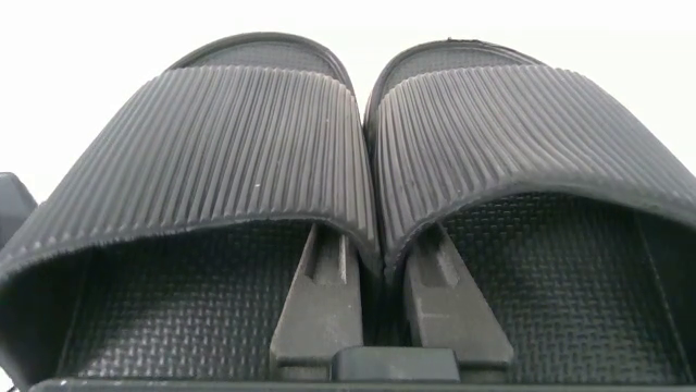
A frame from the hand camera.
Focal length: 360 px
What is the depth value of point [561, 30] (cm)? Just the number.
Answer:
30.5
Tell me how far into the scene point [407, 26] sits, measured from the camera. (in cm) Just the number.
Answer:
31.5
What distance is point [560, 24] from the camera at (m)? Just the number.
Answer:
0.306
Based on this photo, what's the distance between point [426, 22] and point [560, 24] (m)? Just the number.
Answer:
0.115
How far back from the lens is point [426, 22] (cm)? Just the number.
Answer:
31.8
